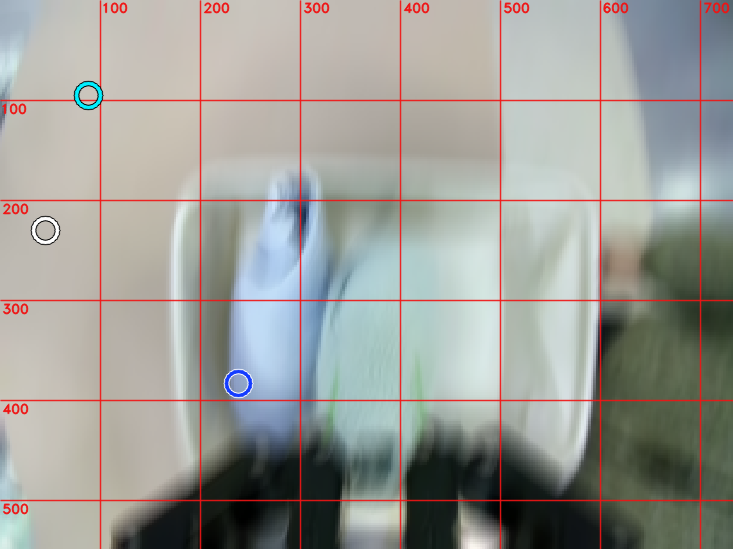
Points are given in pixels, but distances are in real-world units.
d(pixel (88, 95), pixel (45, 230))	0.157 m.
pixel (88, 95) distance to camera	0.355 m.
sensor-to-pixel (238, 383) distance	0.298 m.
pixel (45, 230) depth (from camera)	0.354 m.
